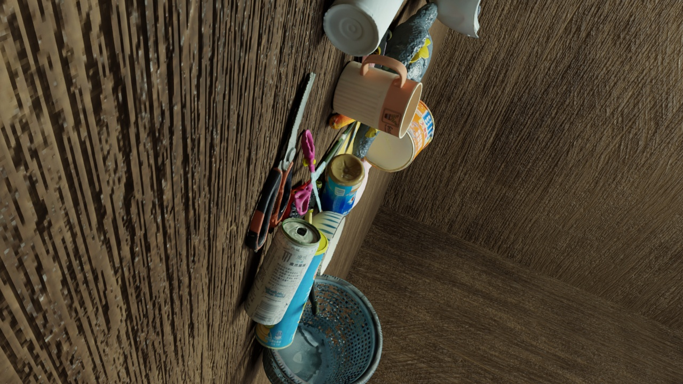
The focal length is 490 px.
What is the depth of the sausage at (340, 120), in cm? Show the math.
Opposite edges: (328, 123), (355, 120)
Actual size across the line of sight ≈ 4.4 cm
Apparent size = √((355 - 328)² + (123 - 120)²) = 27 px
Distance from the camera = focal length × actual size / apparent size = 490 × 4.4 / 27 = 79.9 cm
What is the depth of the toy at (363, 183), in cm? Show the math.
Opposite edges: (364, 158), (355, 206)
Actual size across the line of sight ≈ 11.6 cm
Apparent size = √((364 - 355)² + (206 - 158)²) = 49 px
Distance from the camera = focal length × actual size / apparent size = 490 × 11.6 / 49 = 116.0 cm
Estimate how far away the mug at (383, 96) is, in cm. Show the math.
Opposite edges: (340, 76), (416, 107)
Actual size across the line of sight ≈ 11.7 cm
Apparent size = √((416 - 340)² + (107 - 76)²) = 82 px
Distance from the camera = focal length × actual size / apparent size = 490 × 11.7 / 82 = 69.9 cm
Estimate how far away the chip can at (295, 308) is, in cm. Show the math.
Opposite edges: (328, 240), (257, 341)
Actual size across the line of sight ≈ 19.7 cm
Apparent size = √((328 - 257)² + (341 - 240)²) = 123 px
Distance from the camera = focal length × actual size / apparent size = 490 × 19.7 / 123 = 78.5 cm
